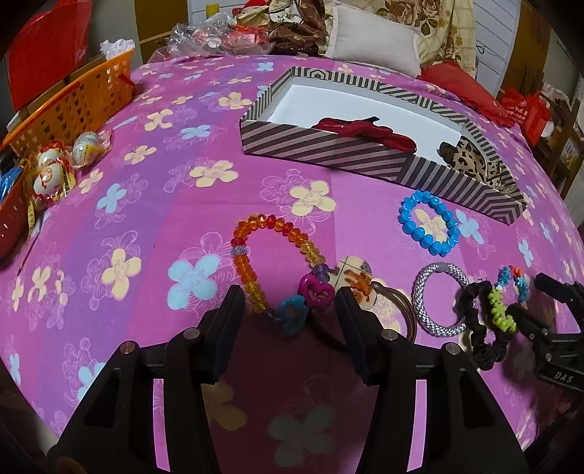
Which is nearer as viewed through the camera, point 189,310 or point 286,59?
point 189,310

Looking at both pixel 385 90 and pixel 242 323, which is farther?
pixel 385 90

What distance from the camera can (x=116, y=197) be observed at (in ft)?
0.559

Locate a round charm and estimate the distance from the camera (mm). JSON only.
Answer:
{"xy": [356, 277], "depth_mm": 132}

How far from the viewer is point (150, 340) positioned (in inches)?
4.22

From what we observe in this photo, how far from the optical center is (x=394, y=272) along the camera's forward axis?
5.55 inches

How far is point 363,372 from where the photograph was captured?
67mm

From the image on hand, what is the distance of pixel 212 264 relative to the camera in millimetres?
139

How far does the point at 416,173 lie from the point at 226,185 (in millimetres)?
166

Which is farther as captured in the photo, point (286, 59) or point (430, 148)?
point (286, 59)

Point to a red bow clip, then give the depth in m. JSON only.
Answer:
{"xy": [365, 131], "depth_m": 0.149}

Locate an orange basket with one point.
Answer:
[80, 106]

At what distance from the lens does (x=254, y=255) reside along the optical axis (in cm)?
14.4

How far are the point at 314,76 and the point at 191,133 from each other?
0.225 meters

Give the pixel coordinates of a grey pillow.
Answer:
(376, 40)

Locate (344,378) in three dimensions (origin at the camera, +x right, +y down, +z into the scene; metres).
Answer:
(0.030, 0.077, 0.103)

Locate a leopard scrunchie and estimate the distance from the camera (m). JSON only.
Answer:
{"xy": [471, 160], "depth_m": 0.164}

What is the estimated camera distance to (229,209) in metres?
0.164

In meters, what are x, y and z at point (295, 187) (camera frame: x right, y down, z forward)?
(0.005, -0.042, 0.180)

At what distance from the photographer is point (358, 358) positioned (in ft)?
0.241

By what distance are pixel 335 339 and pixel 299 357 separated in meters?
0.023

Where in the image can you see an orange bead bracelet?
(272, 221)

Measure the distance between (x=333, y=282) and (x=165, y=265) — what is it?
111 mm
